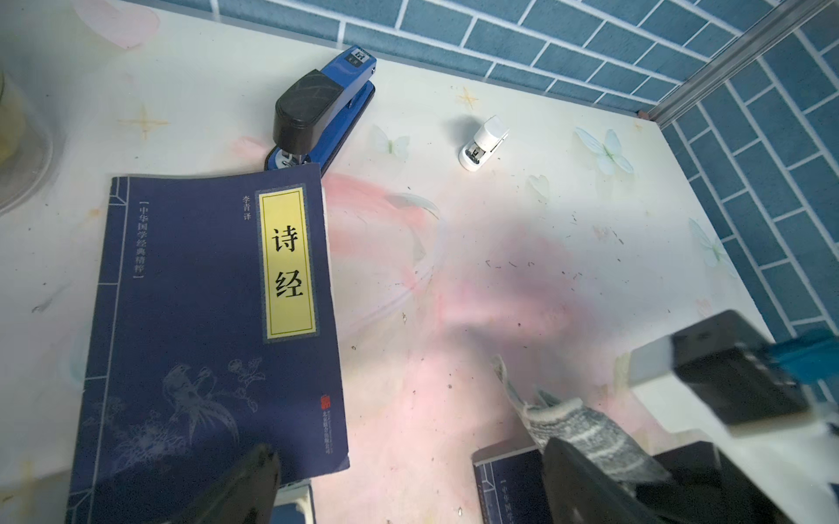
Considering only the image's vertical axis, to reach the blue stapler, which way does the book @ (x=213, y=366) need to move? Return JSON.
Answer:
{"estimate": "up"}
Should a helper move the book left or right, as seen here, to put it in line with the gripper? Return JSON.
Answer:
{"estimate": "right"}
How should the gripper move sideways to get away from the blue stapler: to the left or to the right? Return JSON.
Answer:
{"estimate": "right"}
